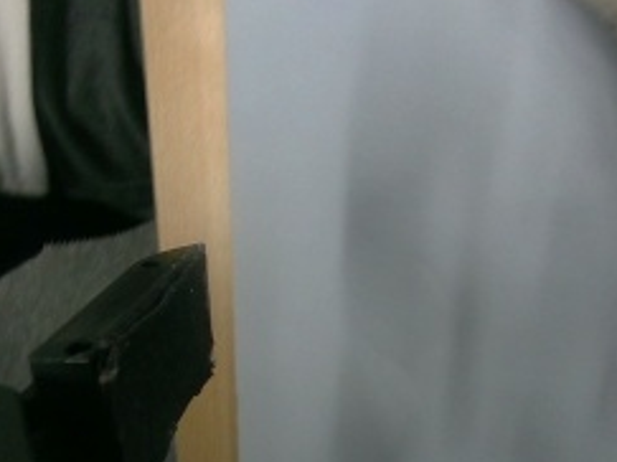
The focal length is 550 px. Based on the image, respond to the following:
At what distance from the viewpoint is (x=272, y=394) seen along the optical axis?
0.179m

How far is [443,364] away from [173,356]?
0.334 ft

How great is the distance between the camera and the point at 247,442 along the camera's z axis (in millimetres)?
186

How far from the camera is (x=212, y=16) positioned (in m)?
0.157

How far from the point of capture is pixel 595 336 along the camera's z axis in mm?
152

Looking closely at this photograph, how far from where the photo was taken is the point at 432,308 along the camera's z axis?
16.0 centimetres

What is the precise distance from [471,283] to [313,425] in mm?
70

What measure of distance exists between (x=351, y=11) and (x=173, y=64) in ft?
0.181

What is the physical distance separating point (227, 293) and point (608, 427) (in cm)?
12.7

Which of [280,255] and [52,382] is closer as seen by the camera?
[52,382]

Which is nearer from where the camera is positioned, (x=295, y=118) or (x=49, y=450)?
(x=49, y=450)

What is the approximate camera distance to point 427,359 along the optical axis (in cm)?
16.5

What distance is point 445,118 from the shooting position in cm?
14.6

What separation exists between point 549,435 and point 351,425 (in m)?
0.062

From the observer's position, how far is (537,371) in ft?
0.518

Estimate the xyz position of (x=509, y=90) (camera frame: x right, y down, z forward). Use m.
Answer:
(0.052, -0.037, 0.140)

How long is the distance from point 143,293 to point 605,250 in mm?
122

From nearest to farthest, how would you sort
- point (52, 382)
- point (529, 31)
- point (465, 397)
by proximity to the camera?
point (52, 382) < point (529, 31) < point (465, 397)

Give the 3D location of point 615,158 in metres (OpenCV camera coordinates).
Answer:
(0.081, -0.019, 0.138)

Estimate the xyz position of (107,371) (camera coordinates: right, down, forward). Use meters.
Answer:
(-0.024, 0.017, 0.069)

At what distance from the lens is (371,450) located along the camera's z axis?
0.177 metres

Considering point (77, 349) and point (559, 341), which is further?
point (559, 341)

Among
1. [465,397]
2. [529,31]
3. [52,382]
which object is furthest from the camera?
[465,397]
